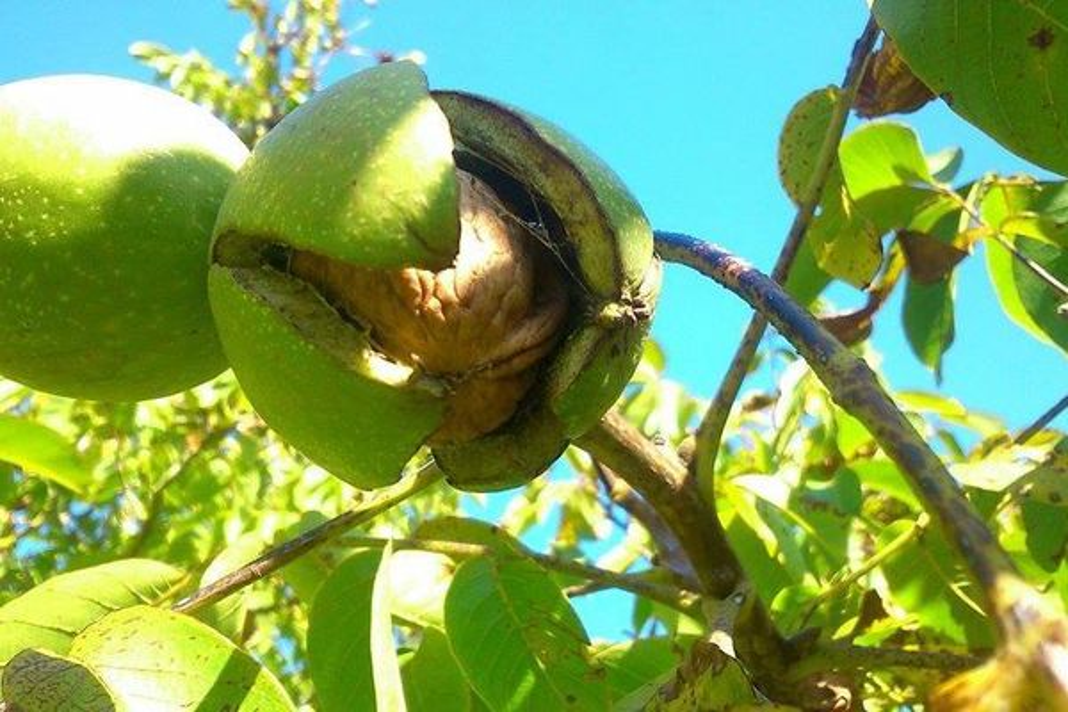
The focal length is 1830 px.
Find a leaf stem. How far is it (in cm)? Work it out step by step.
Position in the image: (784, 262)
Opposite edges: (695, 476), (873, 20)
Apparent size = √((873 − 695)² + (476 − 20)²) = 490 px
Actual size ≈ 6.5 cm
Depth = focal length × actual size ÷ apparent size = 1830 × 6.5 ÷ 490 = 24.3 cm
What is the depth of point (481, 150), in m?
0.222
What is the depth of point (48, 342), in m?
0.229
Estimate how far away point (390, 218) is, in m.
0.200
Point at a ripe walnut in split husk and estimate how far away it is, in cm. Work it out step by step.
Position in the image: (428, 283)
Opposite edges: (218, 223), (641, 340)
Apparent size = √((641 − 218)² + (340 − 223)²) = 439 px
Actual size ≈ 5.1 cm
Depth = focal length × actual size ÷ apparent size = 1830 × 5.1 ÷ 439 = 21.3 cm
